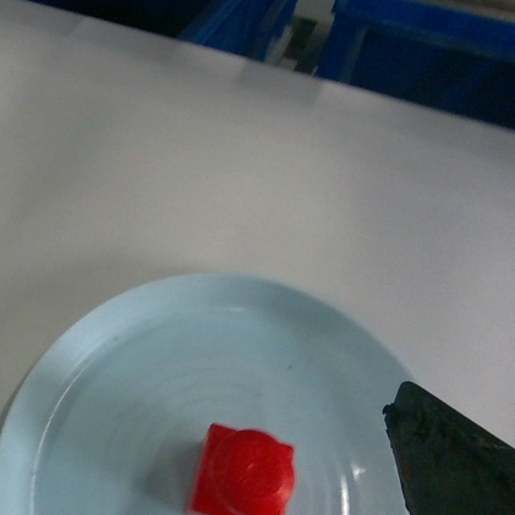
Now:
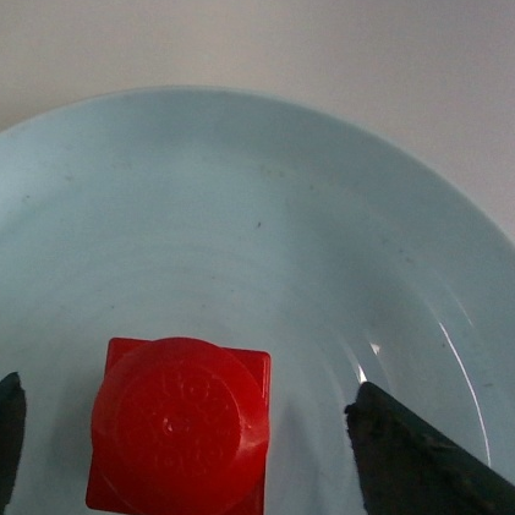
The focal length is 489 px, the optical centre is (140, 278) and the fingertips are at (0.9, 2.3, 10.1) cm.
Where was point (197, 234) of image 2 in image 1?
[252, 365]
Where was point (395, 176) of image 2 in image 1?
[375, 354]
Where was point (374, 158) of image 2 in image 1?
[364, 341]
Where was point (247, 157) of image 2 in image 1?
[288, 323]
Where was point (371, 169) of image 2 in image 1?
[361, 347]
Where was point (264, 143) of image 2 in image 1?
[299, 318]
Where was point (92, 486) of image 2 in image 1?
[195, 500]
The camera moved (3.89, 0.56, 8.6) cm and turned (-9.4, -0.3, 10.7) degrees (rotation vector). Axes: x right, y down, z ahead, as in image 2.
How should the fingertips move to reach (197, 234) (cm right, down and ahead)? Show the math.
Match in image 1: (252, 365)
Lens distortion: small
With the camera's turn undone = (252, 365) rotated by (9.4, 0.3, -10.7) degrees = (260, 262)
Parallax in x = 260 - 197 = 63 px
Pixels from centre = 260 - 140 = 120 px
Depth = (focal length * move right - pixels from centre * move ahead) / parallax = (489 * 3.89 - 120 * 8.6) / 63 = (1902.21 - 1032) / 63 = 870.21 / 63 = 13.8 cm
Right of the camera = (x - centre x) * depth / focal length = (197 - 140) * 13.8 / 489 = 1.6 cm
Down from the camera = (y - centre y) * depth / focal length = (234 - 278) * 13.8 / 489 = -1.2 cm
Offset = (right, down, depth) - fingertips = (1.6, -1.2, 13.8) - (0.9, 2.3, 10.1) = (0.7, -3.5, 3.7) cm
Would the fingertips close on that exact spot? no
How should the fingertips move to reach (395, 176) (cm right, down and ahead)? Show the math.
Match in image 1: (375, 354)
Lens distortion: small
With the camera's turn undone = (375, 354) rotated by (9.4, 0.3, -10.7) degrees = (380, 229)
Parallax in y = 229 - 176 = 53 px
Pixels from centre = 229 - 278 = -49 px
Depth = (focal length * move down - pixels from centre * move ahead) / parallax = (489 * 0.56 - (-49) * 8.6) / 53 = (273.84 - (-421.4)) / 53 = 695.24 / 53 = 13.1 cm
Right of the camera = (x - centre x) * depth / focal length = (395 - 140) * 13.1 / 489 = 6.8 cm
Down from the camera = (y - centre y) * depth / focal length = (176 - 278) * 13.1 / 489 = -2.7 cm
Offset = (right, down, depth) - fingertips = (6.8, -2.7, 13.1) - (0.9, 2.3, 10.1) = (5.9, -5.0, 3.0) cm
Would the fingertips close on that exact spot? no
